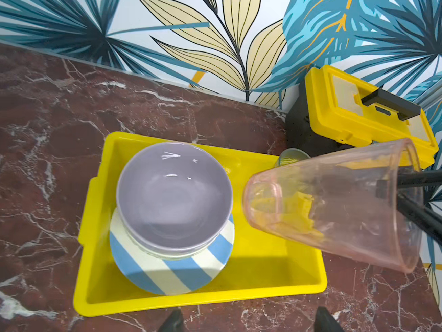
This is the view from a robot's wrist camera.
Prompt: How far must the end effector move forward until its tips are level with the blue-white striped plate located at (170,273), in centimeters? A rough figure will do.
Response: 21 centimetres

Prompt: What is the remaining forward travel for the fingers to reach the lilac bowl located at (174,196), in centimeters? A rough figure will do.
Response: 26 centimetres

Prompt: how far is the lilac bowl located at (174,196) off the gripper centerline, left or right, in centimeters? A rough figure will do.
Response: 12 centimetres to the left

